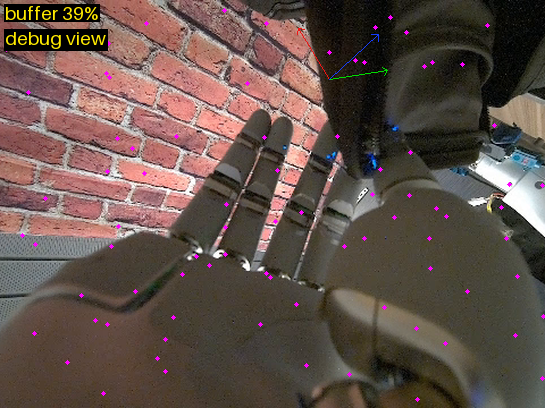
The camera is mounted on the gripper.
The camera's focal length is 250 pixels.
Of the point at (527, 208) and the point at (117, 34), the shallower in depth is the point at (527, 208).
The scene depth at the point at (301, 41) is 70 cm.
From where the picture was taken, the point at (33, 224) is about 71 cm away.
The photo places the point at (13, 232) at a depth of 70 cm.
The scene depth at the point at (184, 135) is 72 cm.
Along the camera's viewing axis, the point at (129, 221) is 80 cm out.
